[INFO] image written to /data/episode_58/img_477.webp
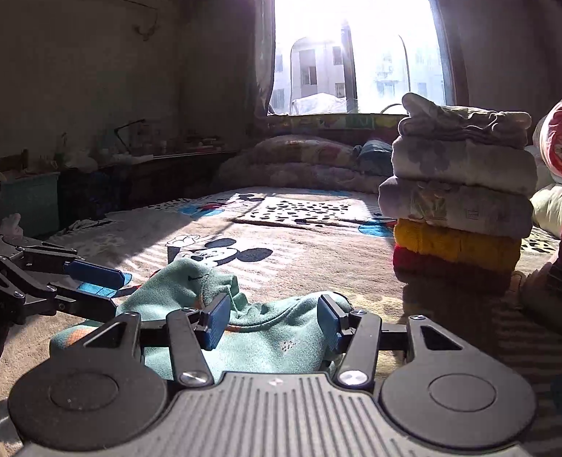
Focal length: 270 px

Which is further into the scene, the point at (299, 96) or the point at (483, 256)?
point at (299, 96)
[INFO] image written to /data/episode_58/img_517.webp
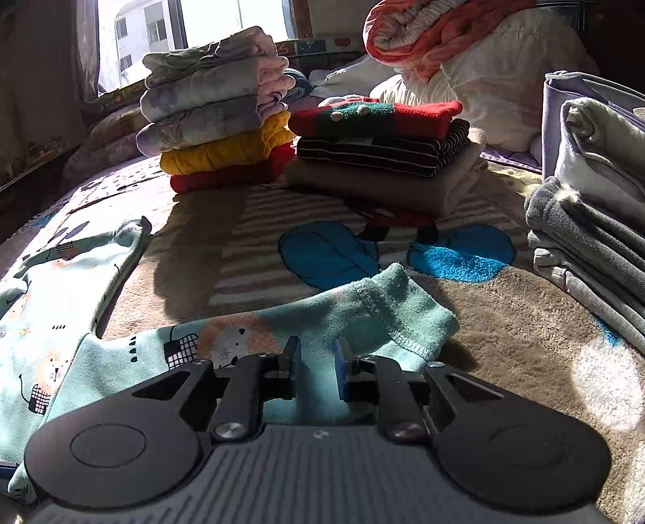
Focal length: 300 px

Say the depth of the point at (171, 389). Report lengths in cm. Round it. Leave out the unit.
7
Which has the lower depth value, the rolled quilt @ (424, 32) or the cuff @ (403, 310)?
cuff
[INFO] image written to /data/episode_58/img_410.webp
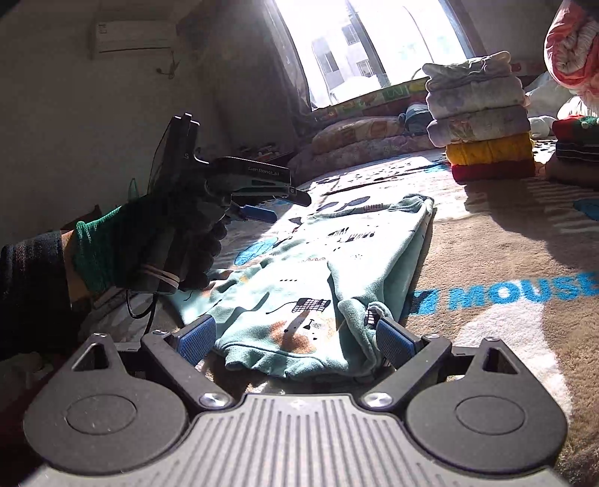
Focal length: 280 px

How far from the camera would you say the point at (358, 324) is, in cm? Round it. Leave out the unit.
18
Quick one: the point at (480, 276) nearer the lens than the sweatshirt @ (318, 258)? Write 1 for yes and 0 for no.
1
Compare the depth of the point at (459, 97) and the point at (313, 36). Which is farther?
point at (313, 36)
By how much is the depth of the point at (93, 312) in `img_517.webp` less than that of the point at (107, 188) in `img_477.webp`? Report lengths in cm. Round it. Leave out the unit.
106
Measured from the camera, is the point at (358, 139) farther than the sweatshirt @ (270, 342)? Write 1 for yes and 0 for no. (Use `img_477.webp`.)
1
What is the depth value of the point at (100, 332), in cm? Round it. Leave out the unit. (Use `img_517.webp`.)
21
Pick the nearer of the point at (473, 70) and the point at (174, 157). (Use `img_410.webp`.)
point at (174, 157)
